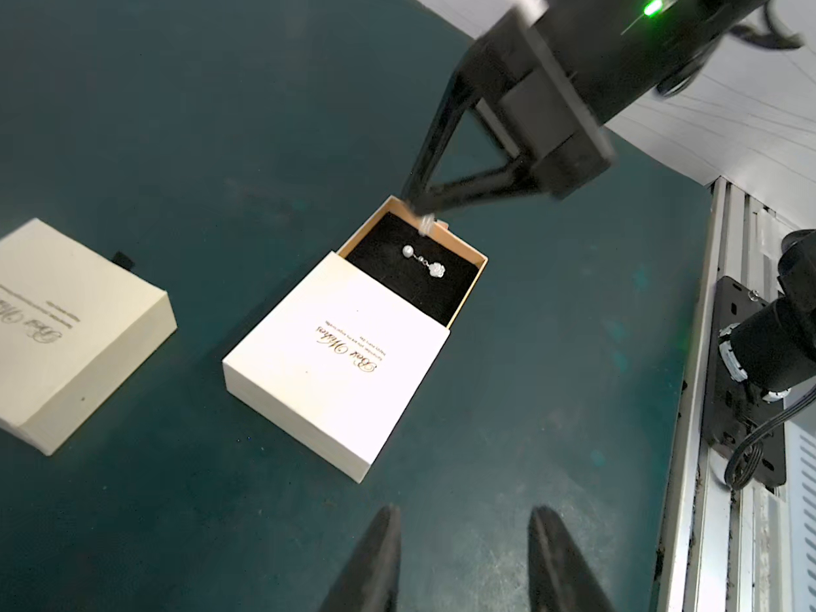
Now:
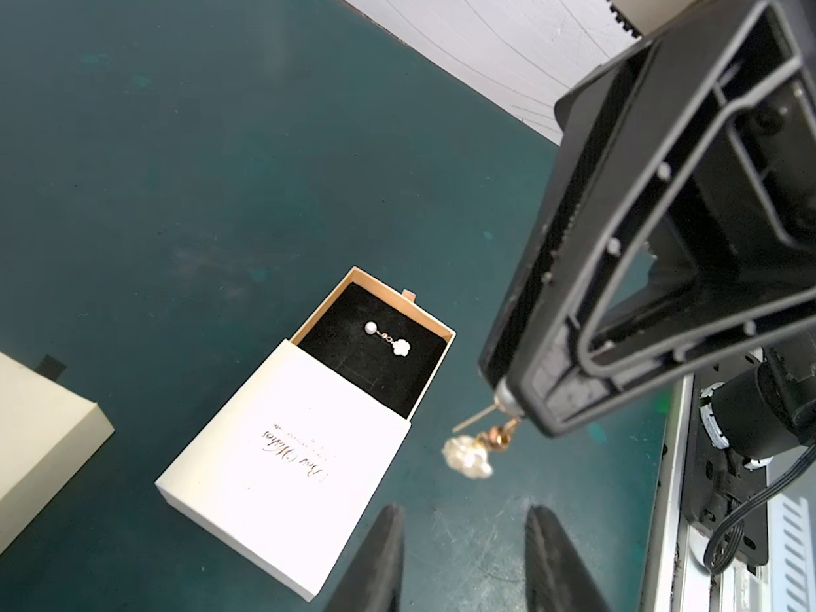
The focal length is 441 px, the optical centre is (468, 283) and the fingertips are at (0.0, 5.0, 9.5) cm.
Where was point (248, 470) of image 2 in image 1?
[304, 358]
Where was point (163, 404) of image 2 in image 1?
[219, 308]
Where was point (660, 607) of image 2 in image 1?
[683, 519]
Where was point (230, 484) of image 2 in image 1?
[288, 368]
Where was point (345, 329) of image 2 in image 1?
[383, 251]
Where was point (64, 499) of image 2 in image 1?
[136, 381]
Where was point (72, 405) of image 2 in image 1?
[145, 291]
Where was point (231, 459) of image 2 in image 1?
[289, 346]
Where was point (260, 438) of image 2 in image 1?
[314, 332]
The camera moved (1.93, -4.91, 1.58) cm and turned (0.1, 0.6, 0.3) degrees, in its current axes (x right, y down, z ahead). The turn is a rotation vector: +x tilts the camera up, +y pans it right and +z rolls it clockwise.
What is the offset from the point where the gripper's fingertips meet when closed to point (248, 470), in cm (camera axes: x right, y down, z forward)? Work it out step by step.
Same point in image 1: (304, 358)
Lens distortion: small
Without the rotation = (304, 358) rotated by (-0.1, -0.6, -0.3) degrees = (299, 360)
Shift in y = 360 - 470 = -110 px
Pixels from centre = 360 - 283 = 77 px
Depth = (focal length · move down - pixels from centre · move ahead) / shift = (441 · (-4.91) - 77 · 1.58) / (-110) = (-2165.31 - 121.66) / (-110) = -2286.97 / (-110) = 20.8 cm
Right of the camera ≈ -10.4 cm
Down from the camera ≈ 8.3 cm
Offset = (right, down, depth) - fingertips = (-10.4, 8.3, 20.8) - (0.0, 5.0, 9.5) = (-10.4, 3.3, 11.3) cm
If I closed now, would that point be between the fingertips? no
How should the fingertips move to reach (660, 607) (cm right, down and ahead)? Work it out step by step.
Same point in image 1: (683, 519)
Lens distortion: small
Without the rotation = (683, 519) rotated by (-0.1, -0.6, -0.3) degrees = (679, 518)
Shift in y = 518 - 607 = -89 px
Pixels from centre = 518 - 283 = 235 px
Depth = (focal length · move down - pixels from centre · move ahead) / shift = (441 · (-4.91) - 235 · 1.58) / (-89) = (-2165.31 - 371.3) / (-89) = -2536.61 / (-89) = 28.5 cm
Right of the camera ≈ 12.5 cm
Down from the camera ≈ 19.7 cm
Offset = (right, down, depth) - fingertips = (12.5, 19.7, 28.5) - (0.0, 5.0, 9.5) = (12.5, 14.7, 19.0) cm
If I closed now, would that point be between the fingertips? no
